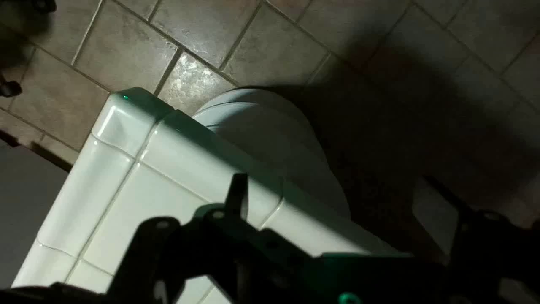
Measured from the camera, is point [477, 208] farther than point [291, 106]?
(1) Yes
(2) No
Answer: (1)
Which of point [242, 196] and point [13, 198] is the camera farther from?
(1) point [13, 198]
(2) point [242, 196]
Answer: (1)
Tell me how far into the scene point [390, 29] sits, measured from the camera.
(1) 27.7 cm
(2) 227.5 cm
(3) 55.9 cm
(4) 112.8 cm
Answer: (4)
is point [13, 223] further away than 50 cm from cam
(1) No
(2) Yes
Answer: (2)
What distance separates point [298, 19] from the camera?
(1) 284.7 cm
(2) 178.3 cm
(3) 111.7 cm
(4) 70.0 cm
Answer: (3)
How much distance lies between point [291, 106] and point [390, 29], point to point?
(1) 46.6 cm
(2) 29.3 cm
(3) 74.0 cm
Answer: (1)
Distance from point [242, 196] to point [477, 208]?
(1) 88.9 cm
(2) 480.9 cm
(3) 273.9 cm
(4) 156.1 cm
Answer: (4)
